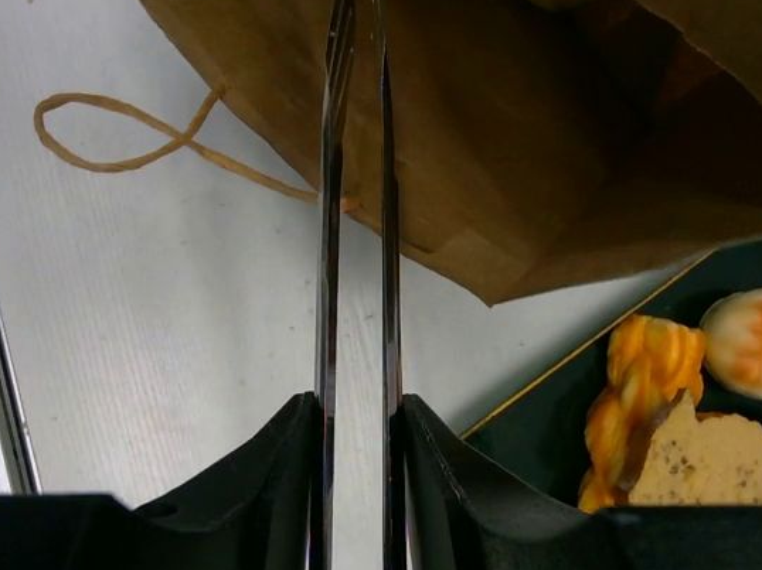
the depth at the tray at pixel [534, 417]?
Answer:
about 374 millimeters
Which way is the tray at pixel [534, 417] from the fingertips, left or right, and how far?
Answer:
right 118 millimeters
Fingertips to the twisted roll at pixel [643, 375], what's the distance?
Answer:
about 283 millimeters
